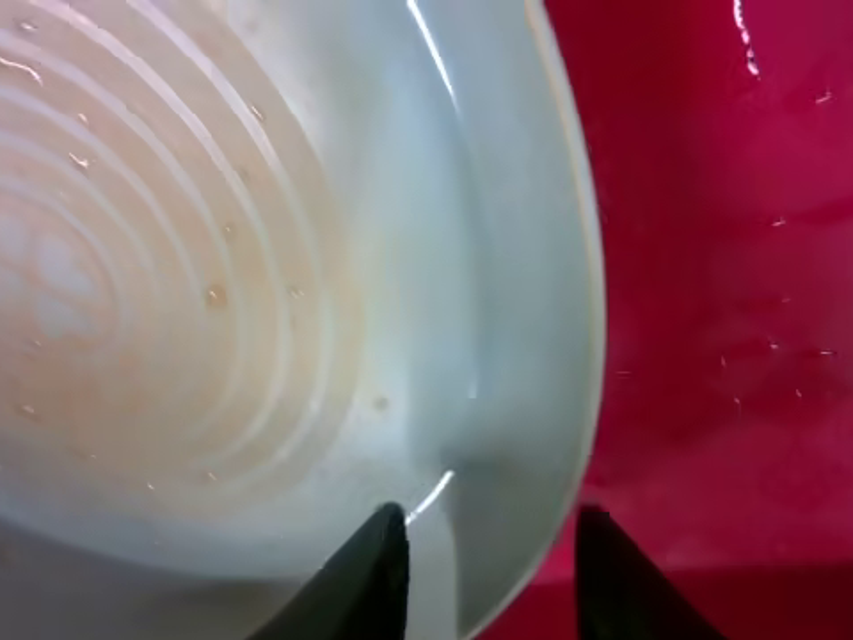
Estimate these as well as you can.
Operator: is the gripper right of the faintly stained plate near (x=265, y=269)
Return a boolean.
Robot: true
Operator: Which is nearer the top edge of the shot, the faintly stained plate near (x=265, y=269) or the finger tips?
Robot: the faintly stained plate near (x=265, y=269)
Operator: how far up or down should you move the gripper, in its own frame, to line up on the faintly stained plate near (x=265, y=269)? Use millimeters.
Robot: up by 39 mm
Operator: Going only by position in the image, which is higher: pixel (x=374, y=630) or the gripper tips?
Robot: the gripper tips
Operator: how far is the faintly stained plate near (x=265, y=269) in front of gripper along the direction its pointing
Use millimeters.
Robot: 17 mm
